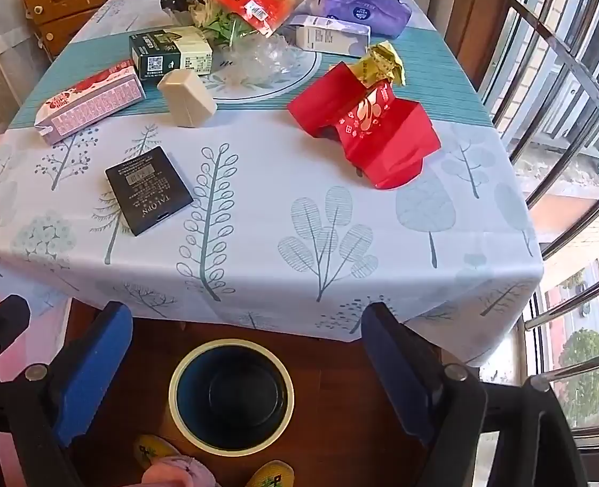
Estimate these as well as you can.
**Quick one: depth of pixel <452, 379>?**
Measured from the camera, pixel <452, 379> is 8.2 cm away.

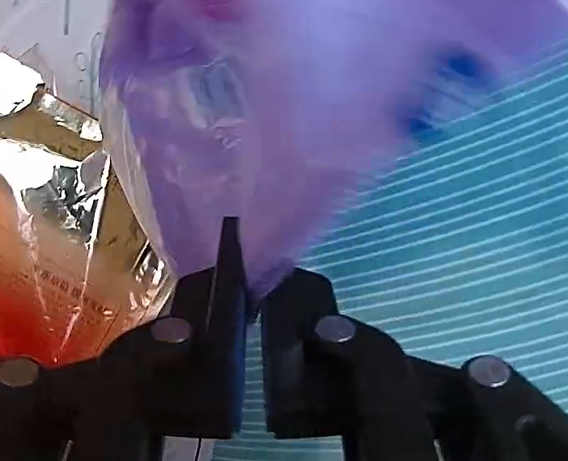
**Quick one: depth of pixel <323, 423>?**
Measured from the camera, pixel <323, 423> is 7.4 cm away.

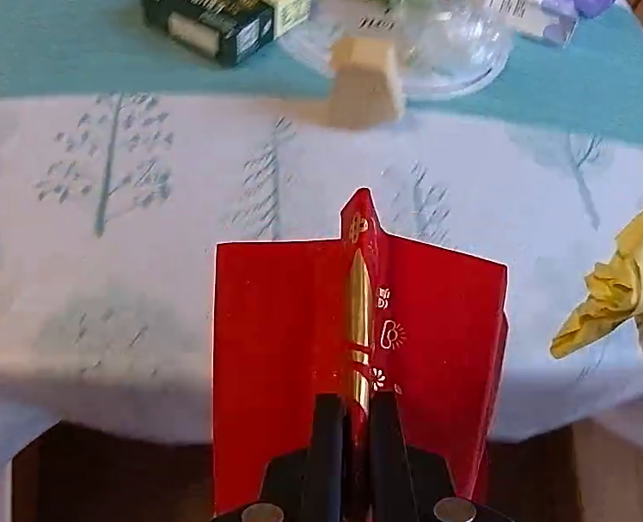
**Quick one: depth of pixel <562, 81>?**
Measured from the camera, pixel <562, 81> is 39.0 cm away.

